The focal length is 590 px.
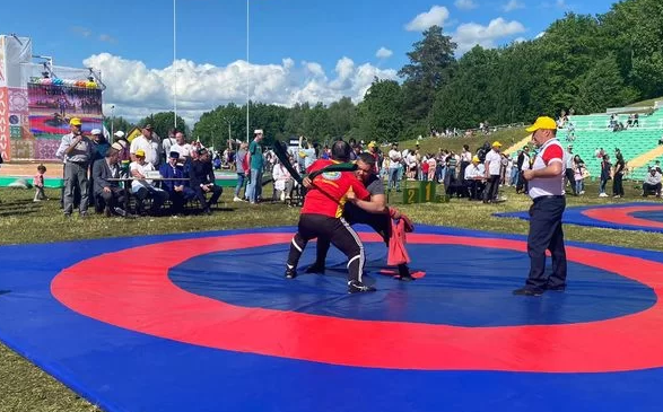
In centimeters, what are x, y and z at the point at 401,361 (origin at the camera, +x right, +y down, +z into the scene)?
(45, 99, 375)

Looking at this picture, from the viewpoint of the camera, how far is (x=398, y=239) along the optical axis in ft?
19.9

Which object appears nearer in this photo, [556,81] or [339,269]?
[339,269]

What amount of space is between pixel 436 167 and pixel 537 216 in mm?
19596

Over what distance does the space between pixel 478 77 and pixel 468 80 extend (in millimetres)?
1588

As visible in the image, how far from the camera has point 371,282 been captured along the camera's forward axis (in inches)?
238

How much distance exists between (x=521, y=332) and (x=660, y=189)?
18.1 m

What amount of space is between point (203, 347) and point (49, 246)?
15.9 ft

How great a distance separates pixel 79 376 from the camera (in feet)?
11.4

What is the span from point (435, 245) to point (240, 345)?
491 centimetres

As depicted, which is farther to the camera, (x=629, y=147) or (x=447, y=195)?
(x=629, y=147)

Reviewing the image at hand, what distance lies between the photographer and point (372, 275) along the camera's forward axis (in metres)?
6.43

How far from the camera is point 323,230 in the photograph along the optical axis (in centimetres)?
588

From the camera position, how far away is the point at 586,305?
5.21 meters

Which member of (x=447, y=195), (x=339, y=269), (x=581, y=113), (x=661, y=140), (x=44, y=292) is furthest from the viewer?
(x=581, y=113)

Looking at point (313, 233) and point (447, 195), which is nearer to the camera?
point (313, 233)

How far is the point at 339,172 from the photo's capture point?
5.95 m

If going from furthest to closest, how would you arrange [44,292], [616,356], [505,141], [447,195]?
[505,141], [447,195], [44,292], [616,356]

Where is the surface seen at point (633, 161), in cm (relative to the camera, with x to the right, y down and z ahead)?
(1749, -255, 3381)

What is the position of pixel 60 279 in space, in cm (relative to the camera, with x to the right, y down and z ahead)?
(-274, 74, 606)

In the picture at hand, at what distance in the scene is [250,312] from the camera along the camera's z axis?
16.1 ft

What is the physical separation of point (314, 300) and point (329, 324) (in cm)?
73

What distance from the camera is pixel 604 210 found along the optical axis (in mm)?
14083
